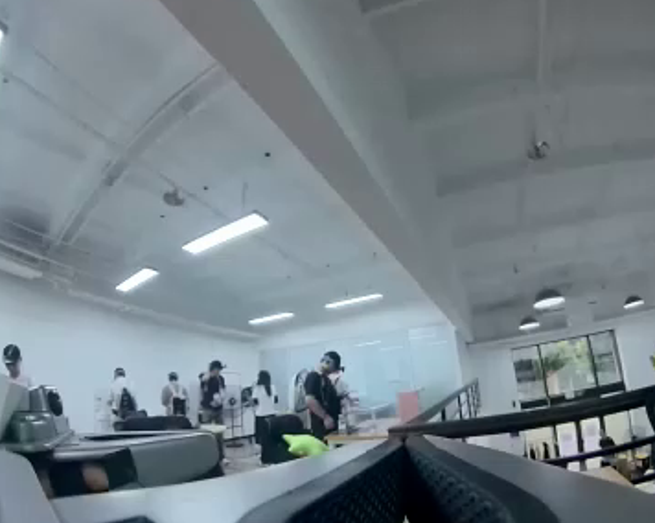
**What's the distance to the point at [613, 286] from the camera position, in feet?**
15 feet.

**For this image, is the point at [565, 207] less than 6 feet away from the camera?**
No.

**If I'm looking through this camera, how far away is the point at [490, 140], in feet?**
9 feet.

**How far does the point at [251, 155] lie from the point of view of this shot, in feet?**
10 feet.

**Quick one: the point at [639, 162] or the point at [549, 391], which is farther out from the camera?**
The point at [549, 391].

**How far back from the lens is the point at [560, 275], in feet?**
16 feet.

